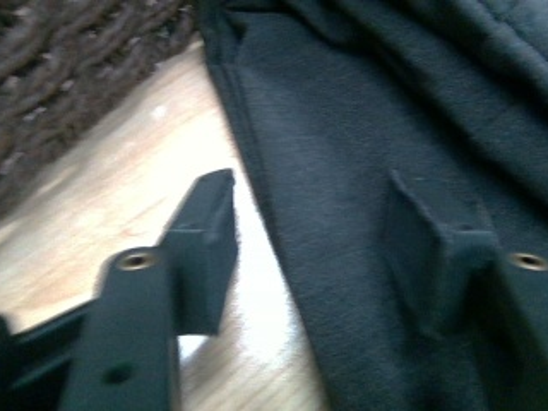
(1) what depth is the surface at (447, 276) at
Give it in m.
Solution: 0.074
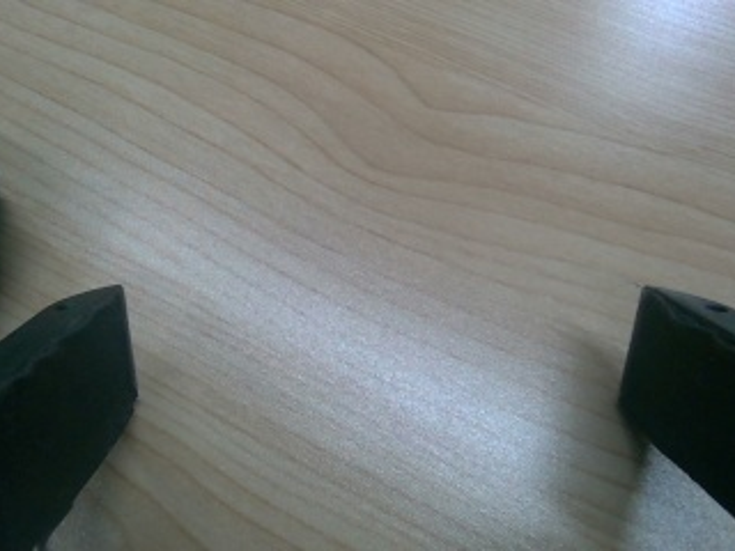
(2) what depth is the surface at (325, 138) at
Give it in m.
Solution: 0.134
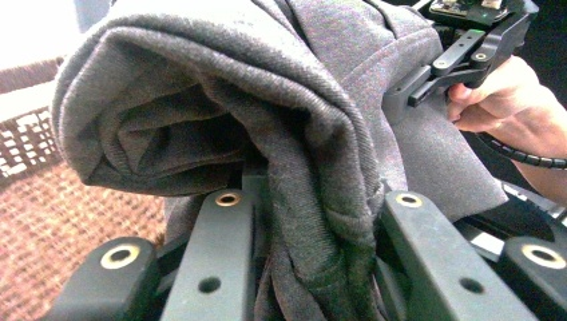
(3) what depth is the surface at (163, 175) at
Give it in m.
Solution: 0.096
